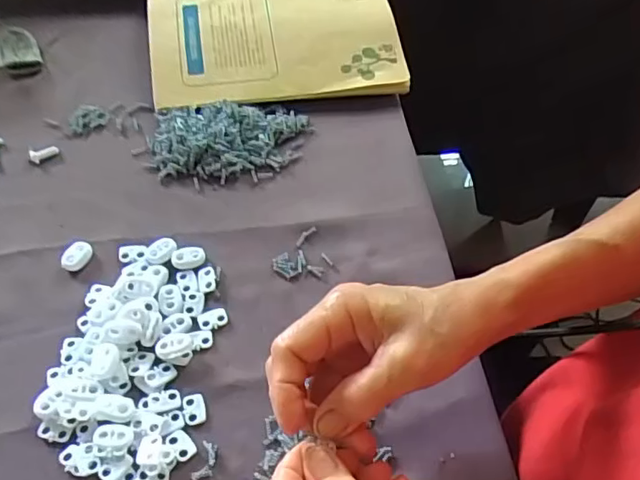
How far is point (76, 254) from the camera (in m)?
0.373
